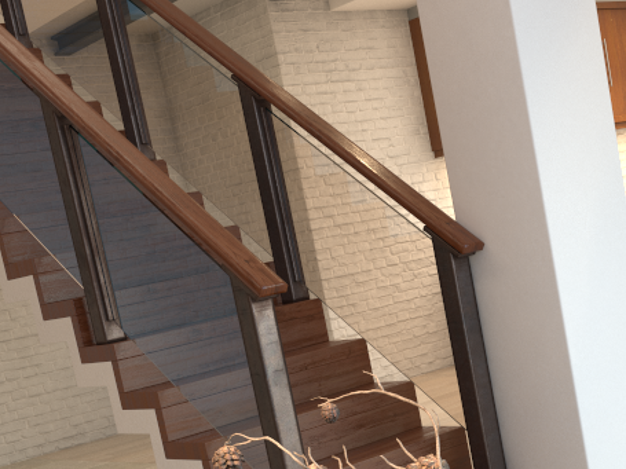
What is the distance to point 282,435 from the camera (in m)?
3.84

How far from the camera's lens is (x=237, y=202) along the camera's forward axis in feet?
18.0

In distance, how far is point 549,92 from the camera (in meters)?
4.20

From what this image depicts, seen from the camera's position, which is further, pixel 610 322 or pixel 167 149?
pixel 167 149

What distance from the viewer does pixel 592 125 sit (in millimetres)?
4315

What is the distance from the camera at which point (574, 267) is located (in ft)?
13.7

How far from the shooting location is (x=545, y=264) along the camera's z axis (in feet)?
13.6

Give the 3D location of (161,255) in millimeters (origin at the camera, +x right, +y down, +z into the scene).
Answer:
(-524, 80, 4295)

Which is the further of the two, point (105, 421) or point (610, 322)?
point (105, 421)

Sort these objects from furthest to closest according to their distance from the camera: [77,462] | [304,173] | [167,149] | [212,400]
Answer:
[77,462]
[167,149]
[304,173]
[212,400]

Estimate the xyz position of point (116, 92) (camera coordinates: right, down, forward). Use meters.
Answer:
(-0.95, -0.67, 6.15)

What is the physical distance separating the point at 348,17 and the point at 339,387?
502 centimetres

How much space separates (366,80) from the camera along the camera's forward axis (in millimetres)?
9398

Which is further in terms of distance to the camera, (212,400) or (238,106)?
(238,106)

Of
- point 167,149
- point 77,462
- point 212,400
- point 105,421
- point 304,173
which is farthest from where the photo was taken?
point 105,421

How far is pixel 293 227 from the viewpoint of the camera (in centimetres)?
518

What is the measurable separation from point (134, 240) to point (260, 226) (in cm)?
102

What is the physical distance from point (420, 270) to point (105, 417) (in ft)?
17.7

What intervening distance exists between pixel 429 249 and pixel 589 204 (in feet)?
2.05

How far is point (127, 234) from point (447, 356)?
4.14 feet

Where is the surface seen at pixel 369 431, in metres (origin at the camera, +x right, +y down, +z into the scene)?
(0.22, 0.76, 4.62)

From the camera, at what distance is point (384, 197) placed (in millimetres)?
9363

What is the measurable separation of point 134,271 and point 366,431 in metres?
1.06
